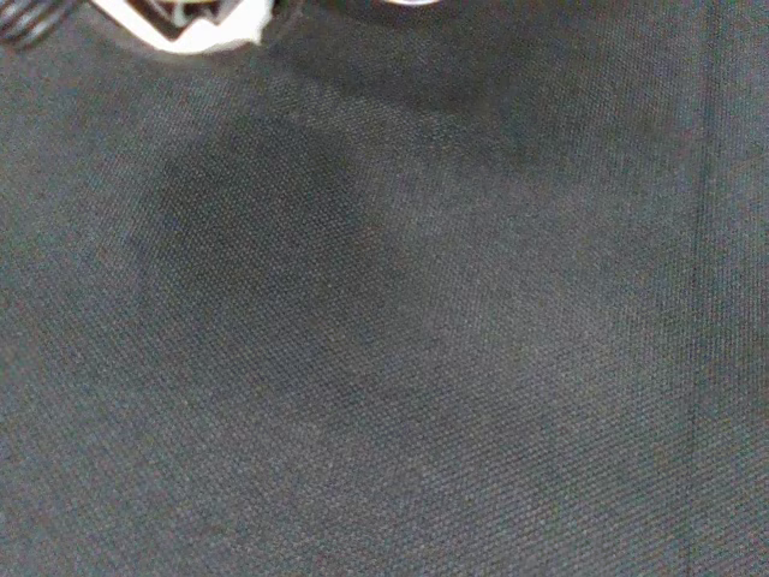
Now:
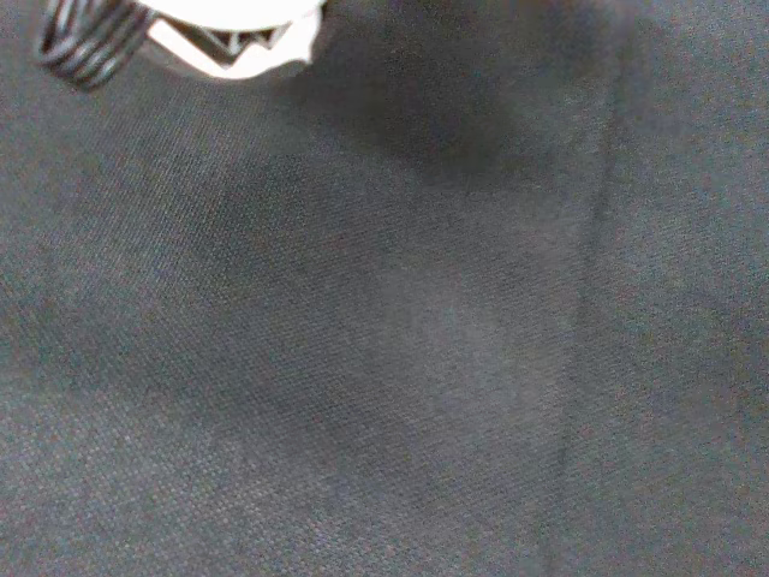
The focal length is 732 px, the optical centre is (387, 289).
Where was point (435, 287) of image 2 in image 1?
[536, 267]
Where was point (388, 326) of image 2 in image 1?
[490, 309]
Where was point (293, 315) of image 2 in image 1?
[390, 302]
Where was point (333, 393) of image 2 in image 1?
[439, 381]
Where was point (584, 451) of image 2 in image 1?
[714, 432]
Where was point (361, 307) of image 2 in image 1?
[459, 290]
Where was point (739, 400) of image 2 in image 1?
out of view
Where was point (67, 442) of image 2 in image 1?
[171, 442]
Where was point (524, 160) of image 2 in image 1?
[618, 130]
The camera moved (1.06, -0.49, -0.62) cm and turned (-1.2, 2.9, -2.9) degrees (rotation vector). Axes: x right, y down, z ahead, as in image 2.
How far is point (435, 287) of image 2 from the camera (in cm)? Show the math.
Match in image 1: (536, 267)
Lens distortion: small
Corrected for the turn = (536, 267) rotated by (1.2, -2.9, 2.9) degrees = (499, 258)
Disparity in x = 499 − 435 = 64 px
Pixels from centre = 499 − 387 = 112 px
Depth = (focal length × move right − pixels from centre × move ahead) / disparity = (732 × 1.06 − 112 × (-0.62)) / 64 = (775.92 − (-69.44)) / 64 = 845.36 / 64 = 13.2 cm
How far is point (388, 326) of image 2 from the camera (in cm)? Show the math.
Match in image 1: (490, 309)
Lens distortion: small
Corrected for the turn = (490, 309) rotated by (1.2, -2.9, 2.9) degrees = (452, 298)
Disparity in x = 452 − 388 = 64 px
Pixels from centre = 452 − 387 = 65 px
Depth = (focal length × move right − pixels from centre × move ahead) / disparity = (732 × 1.06 − 65 × (-0.62)) / 64 = (775.92 − (-40.3)) / 64 = 816.22 / 64 = 12.8 cm
